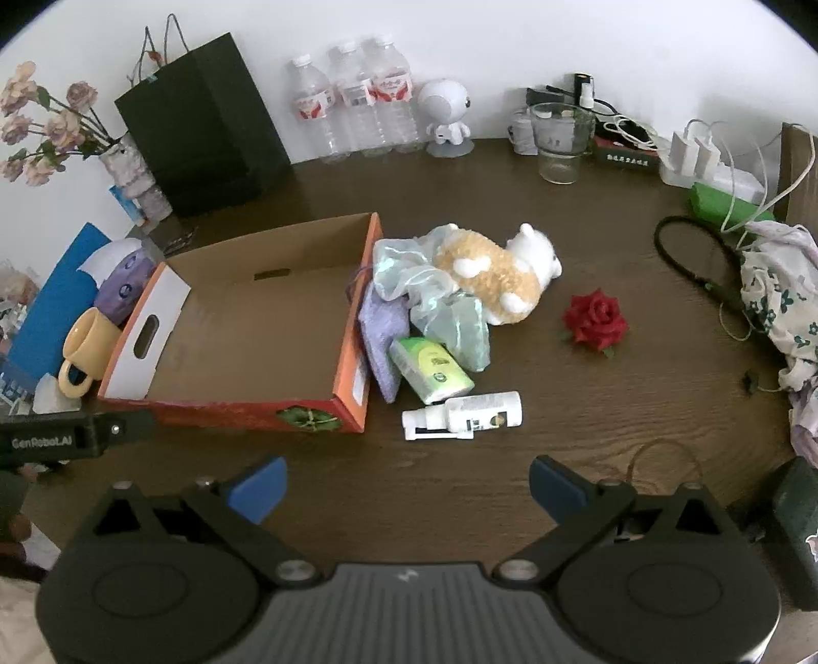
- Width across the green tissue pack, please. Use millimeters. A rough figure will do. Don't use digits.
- sixty-seven millimetres
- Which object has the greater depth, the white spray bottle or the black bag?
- the black bag
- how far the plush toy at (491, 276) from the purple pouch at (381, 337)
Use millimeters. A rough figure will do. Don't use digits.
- one hundred ten millimetres
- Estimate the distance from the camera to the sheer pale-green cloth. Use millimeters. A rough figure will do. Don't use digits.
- three hundred twenty-seven millimetres
